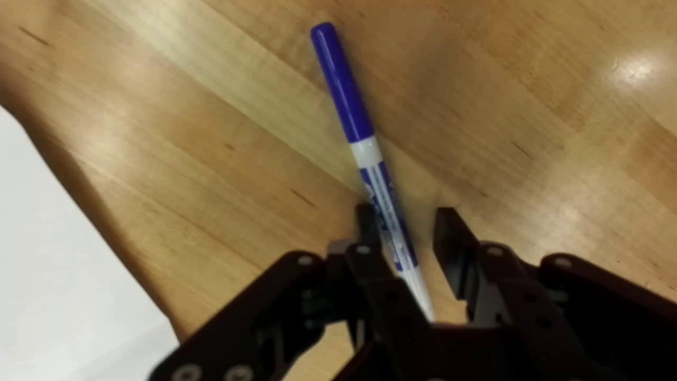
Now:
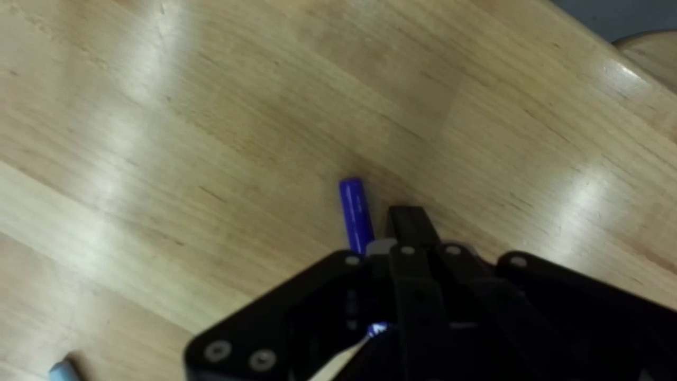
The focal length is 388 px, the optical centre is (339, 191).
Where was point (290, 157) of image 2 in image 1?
[595, 119]
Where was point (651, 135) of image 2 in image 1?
out of view
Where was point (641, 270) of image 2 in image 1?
out of view
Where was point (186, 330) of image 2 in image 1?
hidden
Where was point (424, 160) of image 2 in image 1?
out of view
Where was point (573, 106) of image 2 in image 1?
out of view
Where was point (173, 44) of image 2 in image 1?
out of view
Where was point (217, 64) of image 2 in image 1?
[548, 23]
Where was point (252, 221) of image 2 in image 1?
[550, 178]
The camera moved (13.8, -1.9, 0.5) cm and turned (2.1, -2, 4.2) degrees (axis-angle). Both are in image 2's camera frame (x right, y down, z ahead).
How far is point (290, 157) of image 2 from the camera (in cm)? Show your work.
Same point in image 1: (595, 119)
Lens distortion: small
With the camera's turn undone = (595, 119) rotated by (-2.1, 2, -4.2) degrees = (607, 113)
Shift in x = 607 − 290 = 317 px
Pixels from centre = 607 − 339 = 268 px
Depth = (focal length × move right − pixels from centre × move ahead) ÷ shift = (388 × 13.8 − 268 × 0.5) ÷ 317 = (5354.4 − 134) ÷ 317 = 5220.4 ÷ 317 = 16.5 cm
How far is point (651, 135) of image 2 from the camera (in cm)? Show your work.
Same point in image 1: out of view, so can't triangulate
Depth by eye ≈ 17.4 cm
